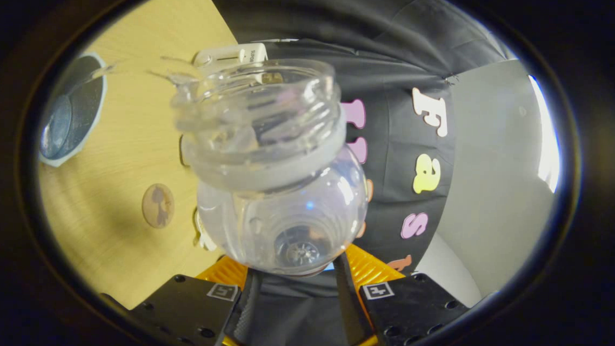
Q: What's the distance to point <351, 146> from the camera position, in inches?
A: about 30.9 in
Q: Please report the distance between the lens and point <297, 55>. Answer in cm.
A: about 69.3 cm
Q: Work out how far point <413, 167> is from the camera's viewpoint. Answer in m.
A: about 0.847 m
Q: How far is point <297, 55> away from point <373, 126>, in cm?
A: about 55.9 cm
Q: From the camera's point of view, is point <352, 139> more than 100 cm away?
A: no
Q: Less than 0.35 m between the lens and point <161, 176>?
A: yes
